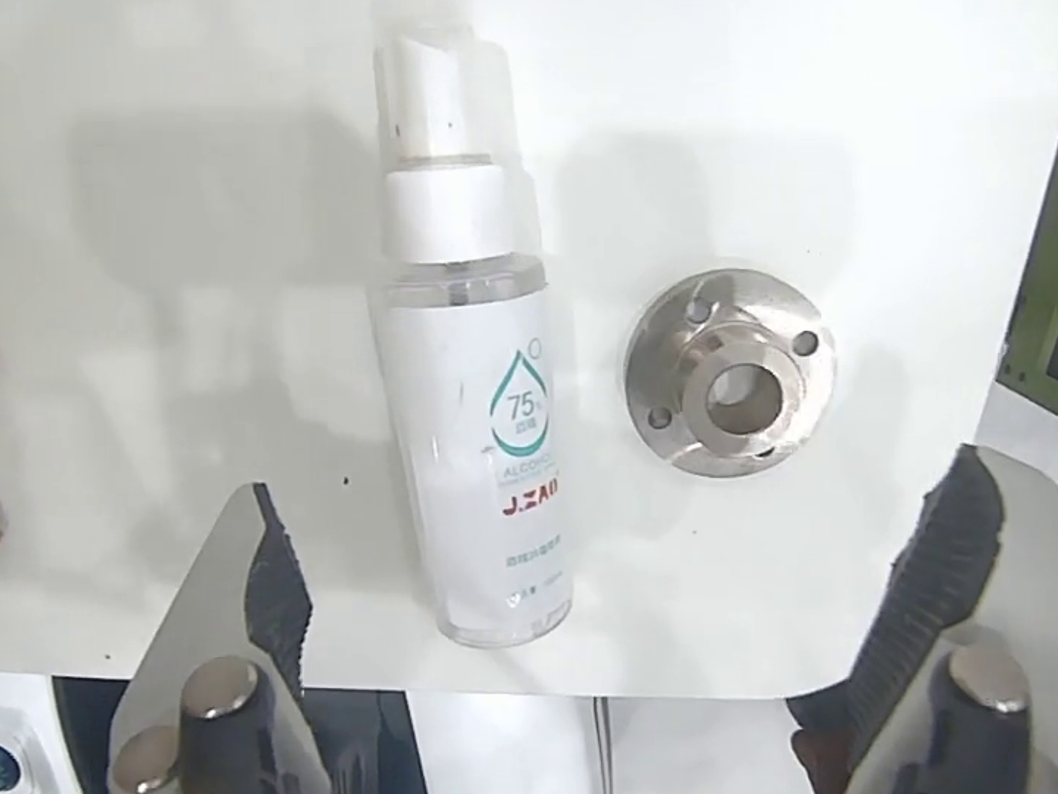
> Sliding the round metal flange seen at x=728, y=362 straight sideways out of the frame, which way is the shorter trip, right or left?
Right.
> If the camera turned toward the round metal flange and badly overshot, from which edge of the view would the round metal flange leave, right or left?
Left.
